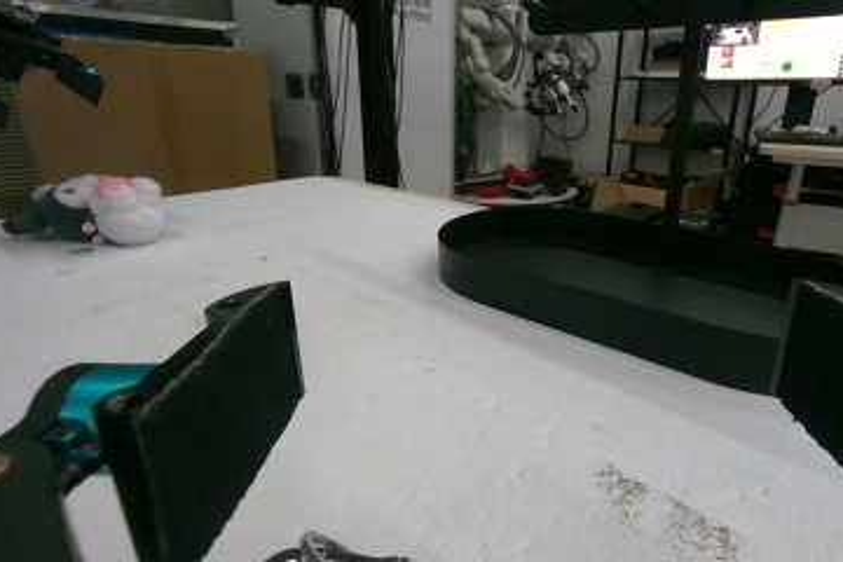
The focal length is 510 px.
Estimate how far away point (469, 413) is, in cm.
22.3
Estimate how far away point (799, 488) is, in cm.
18.3
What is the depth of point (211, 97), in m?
1.84
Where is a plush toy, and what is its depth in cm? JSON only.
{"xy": [101, 209], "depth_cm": 41.2}
